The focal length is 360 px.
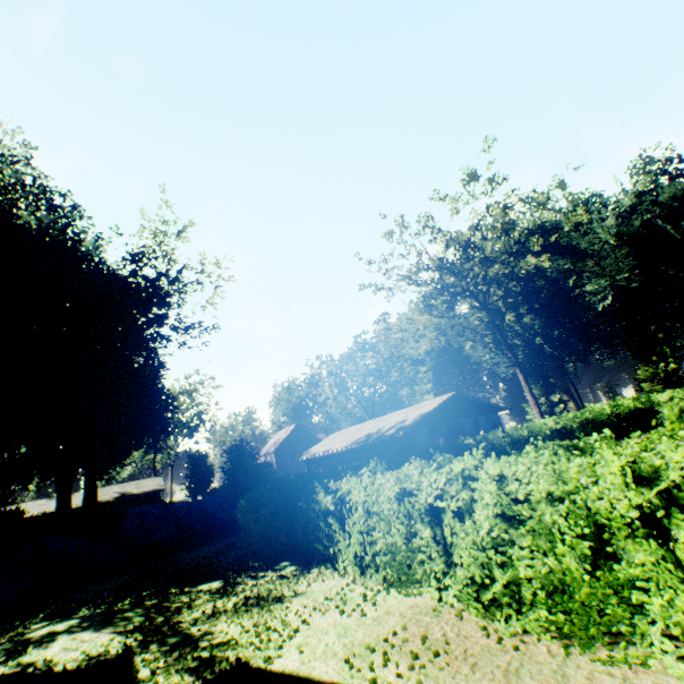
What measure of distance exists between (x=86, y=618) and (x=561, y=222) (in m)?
69.4

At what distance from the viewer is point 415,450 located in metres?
26.4

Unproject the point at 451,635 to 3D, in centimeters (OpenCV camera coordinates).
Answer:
(165, 446, 544)

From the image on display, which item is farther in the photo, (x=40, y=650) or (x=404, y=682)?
(x=40, y=650)

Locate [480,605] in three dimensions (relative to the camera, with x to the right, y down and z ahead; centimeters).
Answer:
(215, 411, 561)

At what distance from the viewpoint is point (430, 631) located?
18.7 ft

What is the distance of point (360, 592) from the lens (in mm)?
7748

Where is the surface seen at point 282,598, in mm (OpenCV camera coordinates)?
(-1393, 6009, 8339)

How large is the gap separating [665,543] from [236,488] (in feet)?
68.2

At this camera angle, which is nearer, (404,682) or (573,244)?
(404,682)

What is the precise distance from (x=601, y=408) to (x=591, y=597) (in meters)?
27.5

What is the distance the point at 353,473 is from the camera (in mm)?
11925

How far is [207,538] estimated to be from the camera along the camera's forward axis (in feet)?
67.0

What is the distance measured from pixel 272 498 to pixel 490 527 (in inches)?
343

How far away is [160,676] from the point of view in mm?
6064

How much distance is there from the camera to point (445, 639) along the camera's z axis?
5383 millimetres

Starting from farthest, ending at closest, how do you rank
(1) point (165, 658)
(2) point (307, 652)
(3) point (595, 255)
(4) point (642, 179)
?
(4) point (642, 179), (3) point (595, 255), (1) point (165, 658), (2) point (307, 652)

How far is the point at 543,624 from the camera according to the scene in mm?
5173

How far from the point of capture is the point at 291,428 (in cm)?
6835

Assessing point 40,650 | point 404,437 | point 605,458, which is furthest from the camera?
point 404,437

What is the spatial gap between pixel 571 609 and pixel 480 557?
142 centimetres

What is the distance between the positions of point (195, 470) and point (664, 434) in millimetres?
46403

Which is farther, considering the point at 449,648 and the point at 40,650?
the point at 40,650
